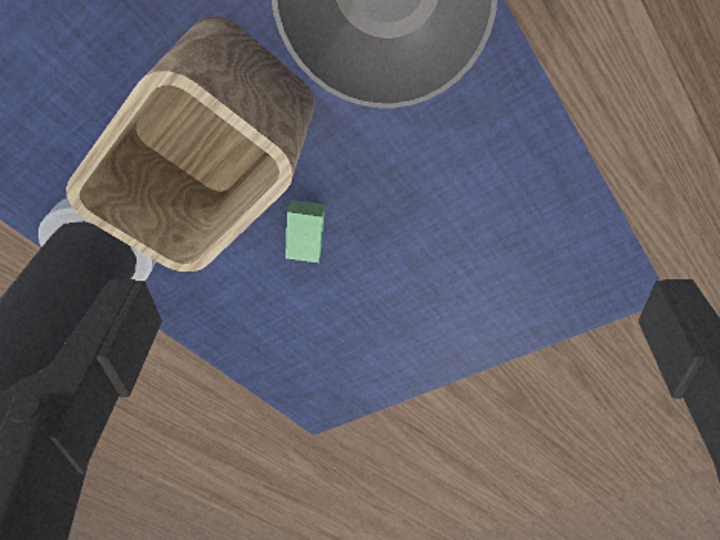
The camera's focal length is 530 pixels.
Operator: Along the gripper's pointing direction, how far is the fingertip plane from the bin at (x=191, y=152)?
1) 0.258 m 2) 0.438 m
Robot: 1)
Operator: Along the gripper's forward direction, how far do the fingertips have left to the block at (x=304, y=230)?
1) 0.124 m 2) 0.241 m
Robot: 2)
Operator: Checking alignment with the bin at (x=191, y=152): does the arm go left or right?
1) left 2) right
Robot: 1)
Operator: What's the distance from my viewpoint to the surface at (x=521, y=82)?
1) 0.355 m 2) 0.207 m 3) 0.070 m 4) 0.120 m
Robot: 1)
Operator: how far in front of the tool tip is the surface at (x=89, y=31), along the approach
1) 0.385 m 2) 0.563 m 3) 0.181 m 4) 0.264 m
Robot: 4)
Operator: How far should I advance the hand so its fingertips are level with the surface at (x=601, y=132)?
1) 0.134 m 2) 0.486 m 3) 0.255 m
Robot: 3)
